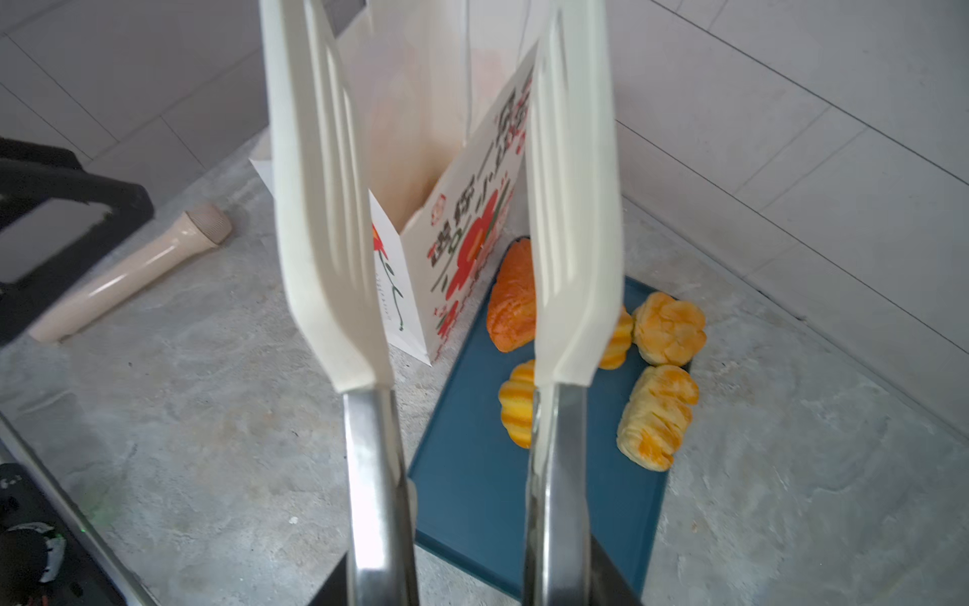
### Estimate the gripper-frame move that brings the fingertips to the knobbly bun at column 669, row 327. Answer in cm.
24.6 cm right, 9.6 cm down and 29.8 cm forward

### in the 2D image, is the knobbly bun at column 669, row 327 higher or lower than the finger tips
higher

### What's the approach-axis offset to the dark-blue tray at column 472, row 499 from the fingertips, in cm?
19.4 cm

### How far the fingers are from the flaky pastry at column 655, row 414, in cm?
35.1 cm

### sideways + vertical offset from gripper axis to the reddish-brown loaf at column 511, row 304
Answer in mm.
57 mm right and 74 mm down

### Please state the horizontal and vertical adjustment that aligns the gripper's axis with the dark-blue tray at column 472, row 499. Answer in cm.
1.0 cm right and 24.0 cm down

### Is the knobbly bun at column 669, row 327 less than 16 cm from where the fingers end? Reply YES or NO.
NO

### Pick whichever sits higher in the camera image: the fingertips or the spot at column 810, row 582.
the fingertips

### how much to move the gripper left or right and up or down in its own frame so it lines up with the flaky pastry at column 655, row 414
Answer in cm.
21.1 cm right and 16.1 cm down

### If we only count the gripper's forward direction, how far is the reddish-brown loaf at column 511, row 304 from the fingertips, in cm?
31.2 cm

